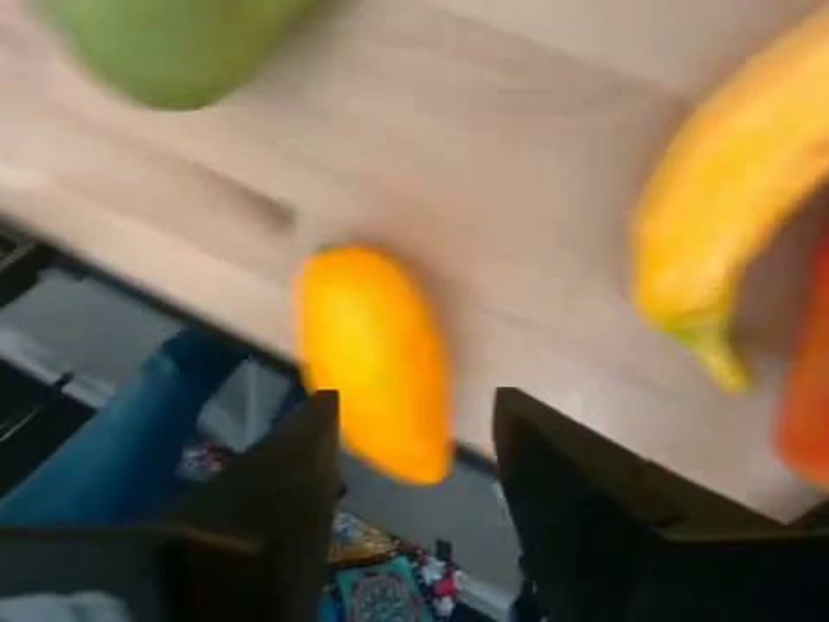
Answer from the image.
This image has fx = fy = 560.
Depth to the orange-red fruit at (x=368, y=334), please.
Answer:
The depth is 20.7 cm.
Does the direction the gripper faces take it within 1 cm of the orange-red fruit at (x=368, y=334)? True or false?
Answer:
False
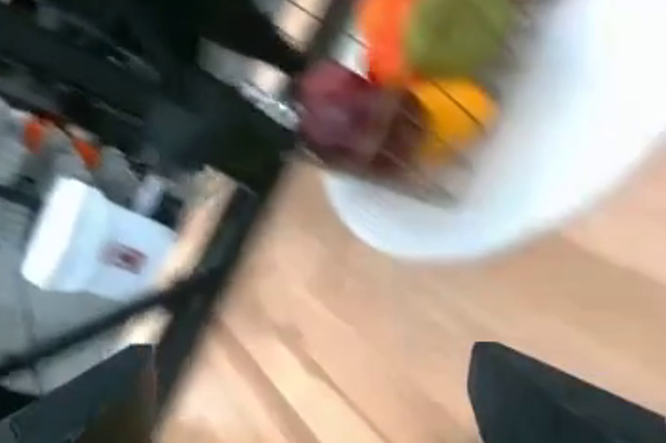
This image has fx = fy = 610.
Depth to the fruit at (x=464, y=12), please.
Answer:
The depth is 41.5 cm.
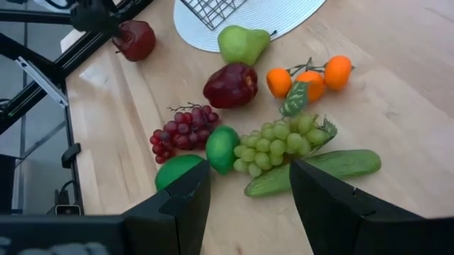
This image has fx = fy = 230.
Depth to the cucumber at (x=347, y=163), please.
Answer:
The depth is 25.1 cm.
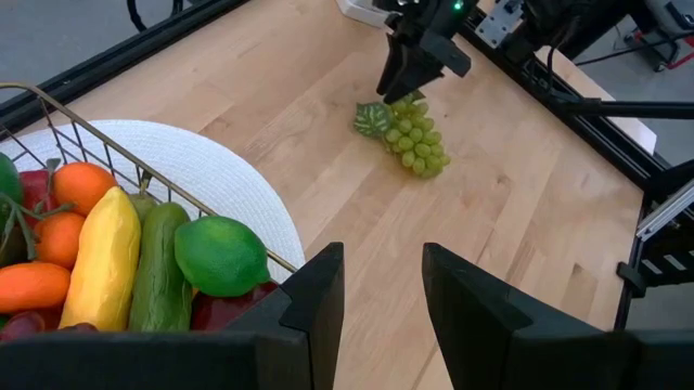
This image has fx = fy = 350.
Depth to the cucumber at (x=163, y=291), please.
Answer:
The depth is 23.5 cm.
